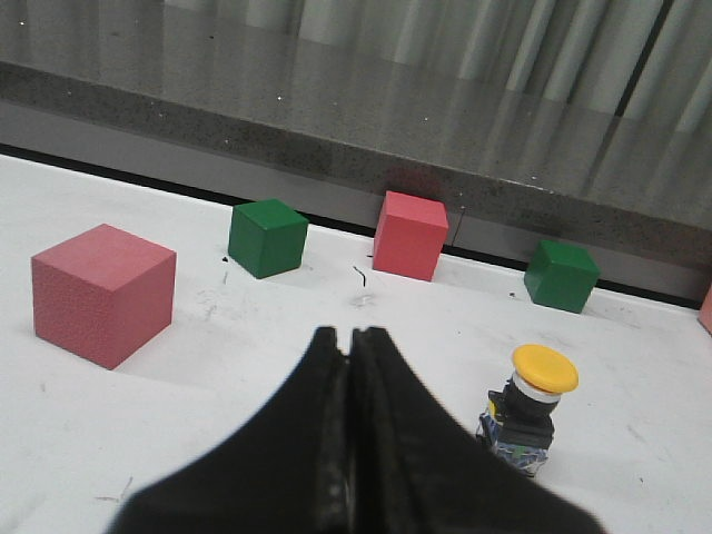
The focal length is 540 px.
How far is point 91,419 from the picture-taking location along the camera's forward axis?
11.89 inches

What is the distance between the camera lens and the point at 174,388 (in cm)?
33.5

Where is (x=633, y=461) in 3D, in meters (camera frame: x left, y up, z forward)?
(-0.187, -0.148, 0.372)

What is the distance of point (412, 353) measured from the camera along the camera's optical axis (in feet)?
1.382

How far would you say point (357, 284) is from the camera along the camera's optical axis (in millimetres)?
492

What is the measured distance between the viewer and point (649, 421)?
1.357ft

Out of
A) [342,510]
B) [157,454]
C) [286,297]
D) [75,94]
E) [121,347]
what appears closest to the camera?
[342,510]

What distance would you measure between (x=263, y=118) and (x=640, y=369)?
16.45 inches

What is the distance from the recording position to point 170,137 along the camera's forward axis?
55.1cm

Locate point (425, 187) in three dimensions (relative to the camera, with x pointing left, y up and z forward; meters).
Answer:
(-0.070, 0.056, 0.557)

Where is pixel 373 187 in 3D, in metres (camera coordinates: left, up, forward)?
(-0.017, 0.057, 0.562)

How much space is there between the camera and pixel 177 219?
1.714ft

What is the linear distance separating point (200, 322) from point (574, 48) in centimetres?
98.2

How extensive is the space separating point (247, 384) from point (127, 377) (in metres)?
0.072

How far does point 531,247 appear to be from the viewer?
1.911ft

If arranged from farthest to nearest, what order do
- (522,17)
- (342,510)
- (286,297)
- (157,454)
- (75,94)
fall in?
1. (522,17)
2. (75,94)
3. (286,297)
4. (157,454)
5. (342,510)

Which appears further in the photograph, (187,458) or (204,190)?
(204,190)

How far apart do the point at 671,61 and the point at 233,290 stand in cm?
106.3

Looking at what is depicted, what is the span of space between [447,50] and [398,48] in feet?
0.343

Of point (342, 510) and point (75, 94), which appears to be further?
point (75, 94)

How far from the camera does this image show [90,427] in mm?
298

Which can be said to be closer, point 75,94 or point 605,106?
point 75,94

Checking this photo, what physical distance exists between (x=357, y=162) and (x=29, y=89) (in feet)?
1.072
